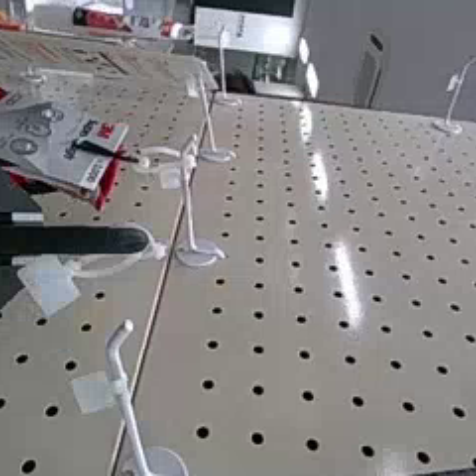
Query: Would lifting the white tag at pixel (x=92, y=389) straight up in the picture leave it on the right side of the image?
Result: no
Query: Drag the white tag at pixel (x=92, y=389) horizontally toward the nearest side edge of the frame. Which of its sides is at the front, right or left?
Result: left
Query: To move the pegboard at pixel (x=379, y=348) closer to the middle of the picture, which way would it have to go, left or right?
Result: left
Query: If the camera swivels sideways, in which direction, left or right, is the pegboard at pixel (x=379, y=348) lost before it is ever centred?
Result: left
